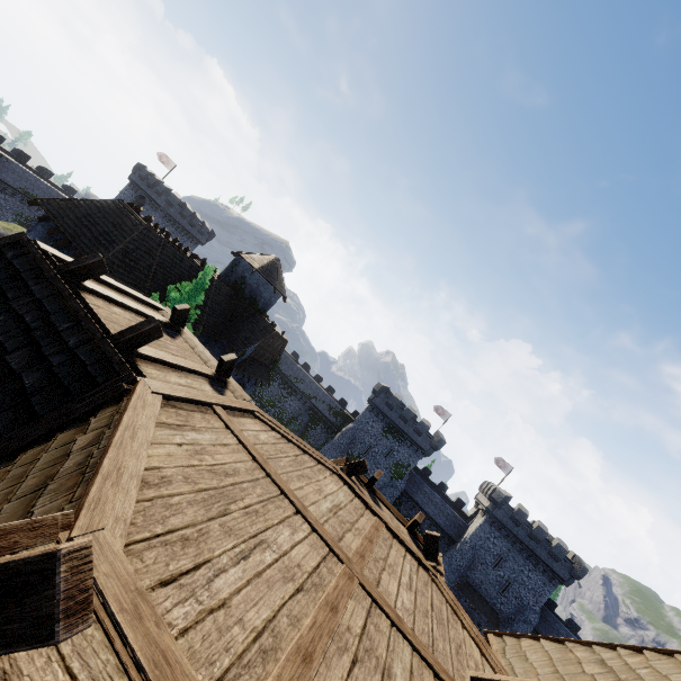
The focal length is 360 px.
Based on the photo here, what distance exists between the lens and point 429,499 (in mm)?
48875

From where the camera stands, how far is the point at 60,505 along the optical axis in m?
2.29

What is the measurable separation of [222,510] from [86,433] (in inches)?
54.2

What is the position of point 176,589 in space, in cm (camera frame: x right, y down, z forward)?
(-102, 154, 224)

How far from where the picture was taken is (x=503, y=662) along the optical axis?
5825 millimetres

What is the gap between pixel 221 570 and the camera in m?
2.67

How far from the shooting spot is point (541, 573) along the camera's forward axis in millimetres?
41639

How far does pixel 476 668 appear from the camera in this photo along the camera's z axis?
15.5 ft

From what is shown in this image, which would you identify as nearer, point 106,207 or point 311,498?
point 311,498

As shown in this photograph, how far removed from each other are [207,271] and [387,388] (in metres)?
34.9

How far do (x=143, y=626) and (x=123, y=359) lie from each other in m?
2.90

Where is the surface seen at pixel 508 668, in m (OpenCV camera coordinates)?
(2.61, 5.11, 5.67)

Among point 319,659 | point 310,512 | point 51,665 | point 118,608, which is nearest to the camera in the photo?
point 51,665

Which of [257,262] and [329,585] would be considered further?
[257,262]

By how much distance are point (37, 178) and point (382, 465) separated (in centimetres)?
5630

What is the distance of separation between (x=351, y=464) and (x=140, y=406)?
5.37 m

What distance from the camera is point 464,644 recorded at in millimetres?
5083

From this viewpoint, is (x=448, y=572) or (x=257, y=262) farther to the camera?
(x=448, y=572)

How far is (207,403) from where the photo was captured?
5.03 m

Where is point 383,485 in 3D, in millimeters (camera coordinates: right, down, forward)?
(5652, 19272, 47965)

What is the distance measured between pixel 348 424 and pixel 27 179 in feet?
168

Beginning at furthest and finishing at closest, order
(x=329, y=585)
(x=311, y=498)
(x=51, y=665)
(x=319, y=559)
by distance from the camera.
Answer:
(x=311, y=498), (x=319, y=559), (x=329, y=585), (x=51, y=665)

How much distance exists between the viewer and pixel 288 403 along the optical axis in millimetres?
57092
